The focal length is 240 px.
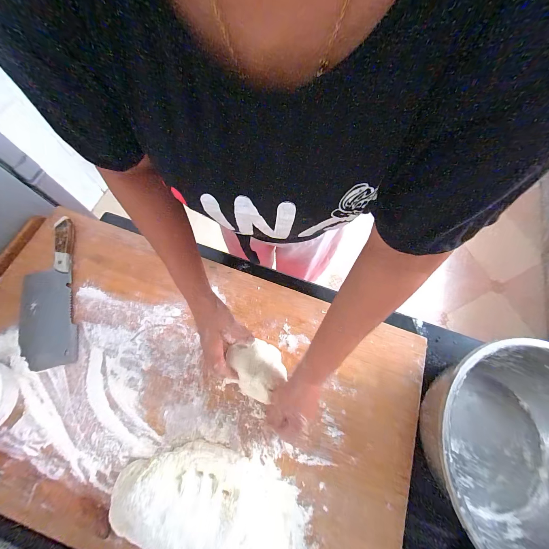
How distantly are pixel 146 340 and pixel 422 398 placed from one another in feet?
1.793

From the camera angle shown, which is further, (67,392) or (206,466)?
(67,392)

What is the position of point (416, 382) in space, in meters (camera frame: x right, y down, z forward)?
(0.278, 0.211, 0.479)

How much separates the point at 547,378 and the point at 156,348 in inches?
29.06

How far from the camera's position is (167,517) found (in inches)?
13.15

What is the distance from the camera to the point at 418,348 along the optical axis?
20.01 inches

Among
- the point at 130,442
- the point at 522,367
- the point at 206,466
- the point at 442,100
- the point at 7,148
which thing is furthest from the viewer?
the point at 7,148

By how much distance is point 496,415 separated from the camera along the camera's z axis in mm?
491

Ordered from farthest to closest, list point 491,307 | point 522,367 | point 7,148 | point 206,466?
point 491,307, point 7,148, point 522,367, point 206,466

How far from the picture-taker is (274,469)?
16.53 inches

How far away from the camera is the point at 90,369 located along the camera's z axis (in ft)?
1.506

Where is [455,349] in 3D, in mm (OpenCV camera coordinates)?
(374, 155, 505)

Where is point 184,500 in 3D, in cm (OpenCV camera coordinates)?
(-12.7, 31.9, 34.4)

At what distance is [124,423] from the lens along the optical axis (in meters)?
0.433

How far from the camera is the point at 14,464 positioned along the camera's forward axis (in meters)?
0.399

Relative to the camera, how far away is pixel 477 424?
0.481m

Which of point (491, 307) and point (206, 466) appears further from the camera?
point (491, 307)

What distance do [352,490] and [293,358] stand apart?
227 mm

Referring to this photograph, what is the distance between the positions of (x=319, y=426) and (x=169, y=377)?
292mm

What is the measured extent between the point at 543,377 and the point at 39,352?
3.123 ft

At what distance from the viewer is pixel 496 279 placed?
5.277ft

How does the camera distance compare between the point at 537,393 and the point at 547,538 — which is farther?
the point at 537,393

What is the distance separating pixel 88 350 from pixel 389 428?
22.84 inches
